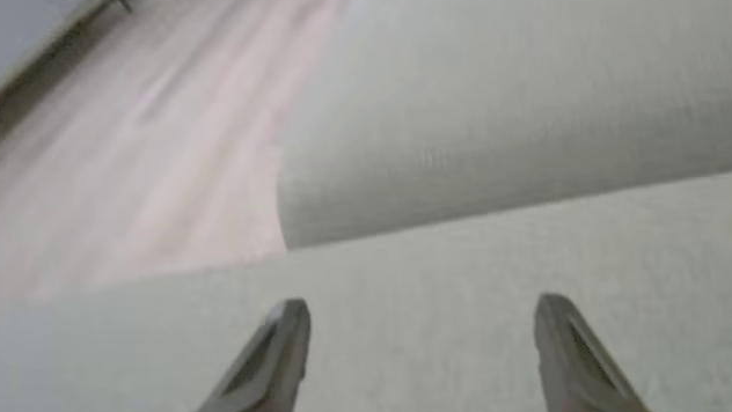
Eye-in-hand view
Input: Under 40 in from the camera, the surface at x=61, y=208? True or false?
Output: false
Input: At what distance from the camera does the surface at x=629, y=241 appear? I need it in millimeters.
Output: 278 mm, roughly.
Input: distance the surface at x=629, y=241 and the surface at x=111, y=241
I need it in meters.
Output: They're about 1.262 m apart.
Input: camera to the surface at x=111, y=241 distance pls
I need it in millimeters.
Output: About 1325 mm.
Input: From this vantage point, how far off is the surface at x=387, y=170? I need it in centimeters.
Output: Maybe 48.4 cm.
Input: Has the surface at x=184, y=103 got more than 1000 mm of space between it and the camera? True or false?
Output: true
